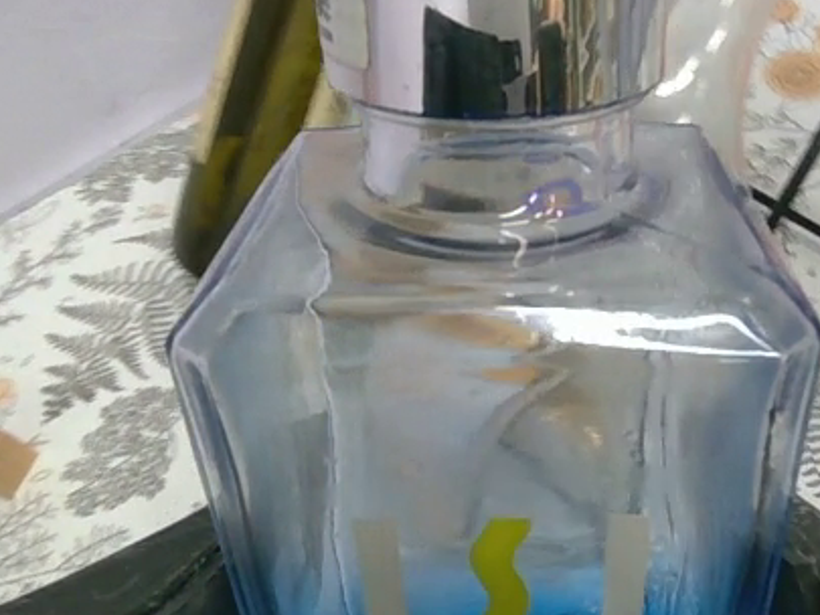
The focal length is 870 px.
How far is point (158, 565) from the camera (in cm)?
9.0
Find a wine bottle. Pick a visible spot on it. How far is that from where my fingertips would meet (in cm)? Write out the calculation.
Where the fingertips would meet: at (521, 467), depth ≈ 14.9 cm
Wine bottle: at (264, 79), depth ≈ 35.6 cm
Forward = object depth − fingertip depth = 35.6 − 14.9 = 20.7 cm
Right of the fingertips ≈ -10.9 cm
Down from the fingertips ≈ -13.3 cm
Straight-line distance = √(forward² + right² + down²) = √(20.7² + (-10.9)² + (-13.3)²) = 26.9 cm
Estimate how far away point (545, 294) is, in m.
0.075
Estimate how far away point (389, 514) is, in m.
0.081
